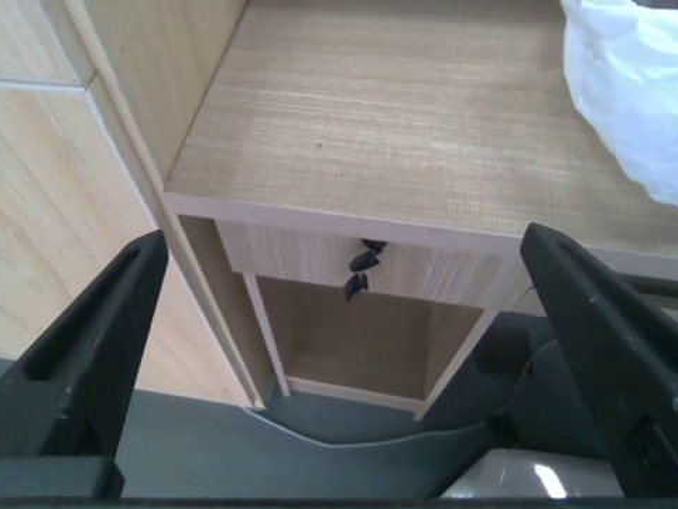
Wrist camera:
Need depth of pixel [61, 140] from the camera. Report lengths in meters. 0.309
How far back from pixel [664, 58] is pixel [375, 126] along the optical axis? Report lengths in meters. 0.130
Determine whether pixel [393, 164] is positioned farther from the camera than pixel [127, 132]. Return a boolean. true
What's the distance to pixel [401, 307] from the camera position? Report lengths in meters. 0.956
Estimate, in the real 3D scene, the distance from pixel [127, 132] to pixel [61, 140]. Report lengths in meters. 0.045
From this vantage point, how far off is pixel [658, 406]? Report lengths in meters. 0.084
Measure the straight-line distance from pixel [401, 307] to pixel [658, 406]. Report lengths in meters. 0.878
